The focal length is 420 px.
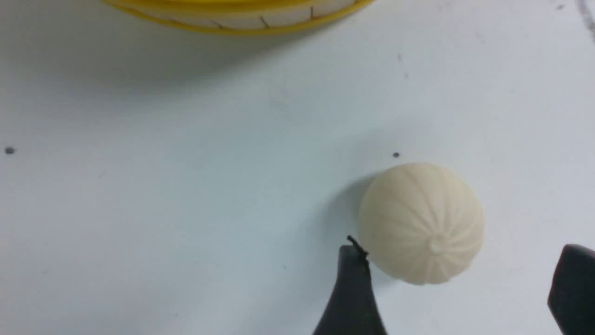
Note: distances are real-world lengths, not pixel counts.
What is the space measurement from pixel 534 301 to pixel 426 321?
0.108 meters

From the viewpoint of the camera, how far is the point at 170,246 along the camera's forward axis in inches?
8.19

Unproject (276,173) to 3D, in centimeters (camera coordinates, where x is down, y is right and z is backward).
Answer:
(0.0, -1.1, -20.3)

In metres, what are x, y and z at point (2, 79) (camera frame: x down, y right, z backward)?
(-0.044, -0.141, -0.198)

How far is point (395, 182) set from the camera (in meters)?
0.182

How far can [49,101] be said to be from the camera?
0.199m

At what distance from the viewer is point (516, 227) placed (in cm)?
20.7

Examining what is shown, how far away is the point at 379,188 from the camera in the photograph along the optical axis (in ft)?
0.606

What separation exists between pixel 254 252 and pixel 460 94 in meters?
0.125

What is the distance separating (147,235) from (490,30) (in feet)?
0.623

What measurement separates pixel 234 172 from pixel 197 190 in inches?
0.81

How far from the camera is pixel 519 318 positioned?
212mm

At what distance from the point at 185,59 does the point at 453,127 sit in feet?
0.427

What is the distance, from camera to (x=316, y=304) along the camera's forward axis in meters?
0.211

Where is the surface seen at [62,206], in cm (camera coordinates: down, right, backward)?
(1.6, -11.6, -20.6)

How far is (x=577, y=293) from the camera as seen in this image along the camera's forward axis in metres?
0.098

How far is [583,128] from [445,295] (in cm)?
10.4

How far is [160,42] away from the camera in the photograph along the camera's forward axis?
19.5cm
